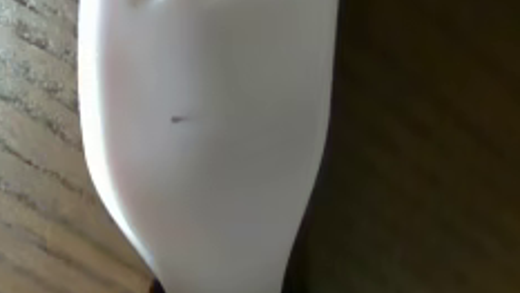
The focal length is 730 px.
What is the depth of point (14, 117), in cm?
8.1
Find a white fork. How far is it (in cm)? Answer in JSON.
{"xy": [204, 57], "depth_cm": 7.4}
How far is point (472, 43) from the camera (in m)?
0.076
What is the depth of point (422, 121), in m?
0.082
